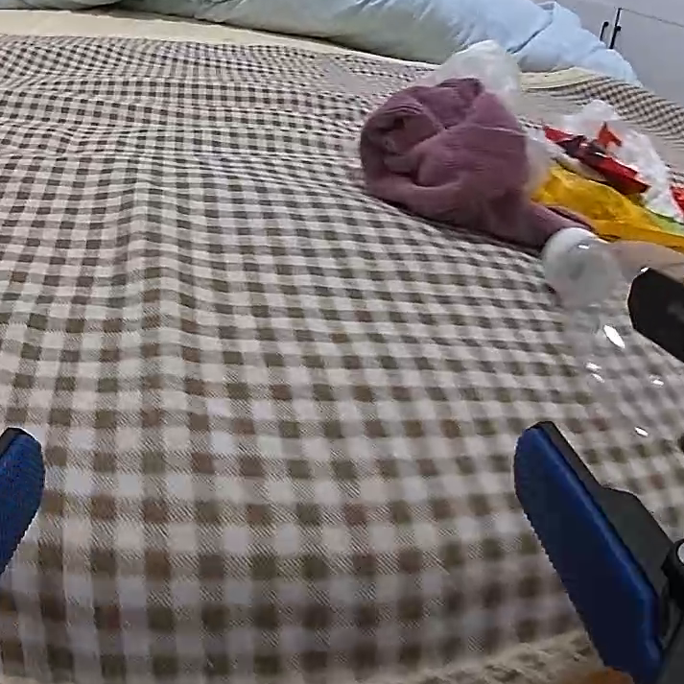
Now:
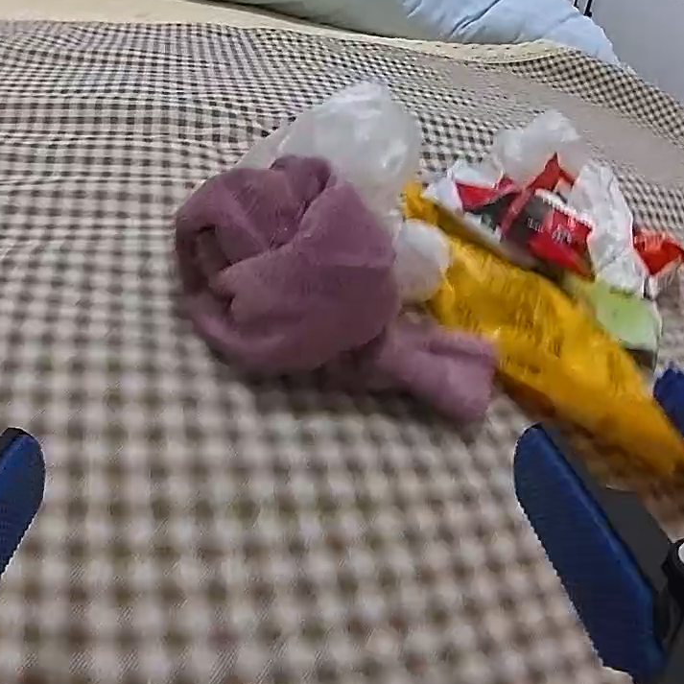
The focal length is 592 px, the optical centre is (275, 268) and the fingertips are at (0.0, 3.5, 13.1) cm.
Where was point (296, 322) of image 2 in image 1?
[472, 169]
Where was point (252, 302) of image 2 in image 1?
[440, 158]
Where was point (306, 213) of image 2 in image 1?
[470, 106]
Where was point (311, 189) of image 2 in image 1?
[470, 94]
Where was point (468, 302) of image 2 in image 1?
[562, 201]
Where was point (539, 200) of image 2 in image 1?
[600, 143]
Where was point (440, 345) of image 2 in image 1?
[555, 209]
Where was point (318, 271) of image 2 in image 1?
[484, 136]
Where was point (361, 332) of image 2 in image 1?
[512, 180]
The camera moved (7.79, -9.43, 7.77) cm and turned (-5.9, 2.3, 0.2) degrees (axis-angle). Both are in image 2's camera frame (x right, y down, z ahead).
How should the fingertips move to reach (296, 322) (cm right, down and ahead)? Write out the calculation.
Same point in image 1: (472, 169)
Lens distortion: small
Without the rotation = (472, 169) rotated by (5.9, -2.3, -0.2) degrees = (450, 106)
Shift in y = 106 - 322 = -216 px
Pixels from centre = 106 - 268 = -162 px
Depth = (focal length * move down - pixels from centre * move ahead) / shift = (592 * (-9.43) - (-162) * 7.77) / (-216) = (-5582.56 - (-1258.74)) / (-216) = -4323.82 / (-216) = 20.0 cm
Right of the camera = (x - centre x) * depth / focal length = (296 - 275) * 20.0 / 592 = 0.7 cm
Down from the camera = (y - centre y) * depth / focal length = (322 - 268) * 20.0 / 592 = 1.8 cm
Offset = (right, down, depth) - fingertips = (0.7, 1.8, 20.0) - (0.0, 3.5, 13.1) = (0.7, -1.7, 6.9) cm
Between the fingers? no
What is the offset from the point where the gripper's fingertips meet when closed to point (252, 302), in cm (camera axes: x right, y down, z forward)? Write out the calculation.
Same point in image 1: (440, 158)
Lens distortion: small
Without the rotation = (440, 158) rotated by (5.9, -2.3, -0.2) degrees = (418, 94)
Shift in y = 94 - 302 = -208 px
Pixels from centre = 94 - 268 = -174 px
Depth = (focal length * move down - pixels from centre * move ahead) / shift = (592 * (-9.43) - (-174) * 7.77) / (-208) = (-5582.56 - (-1351.98)) / (-208) = -4230.58 / (-208) = 20.3 cm
Right of the camera = (x - centre x) * depth / focal length = (252 - 275) * 20.3 / 592 = -0.8 cm
Down from the camera = (y - centre y) * depth / focal length = (302 - 268) * 20.3 / 592 = 1.2 cm
Offset = (right, down, depth) - fingertips = (-0.8, 1.2, 20.3) - (0.0, 3.5, 13.1) = (-0.8, -2.3, 7.2) cm
Between the fingers? no
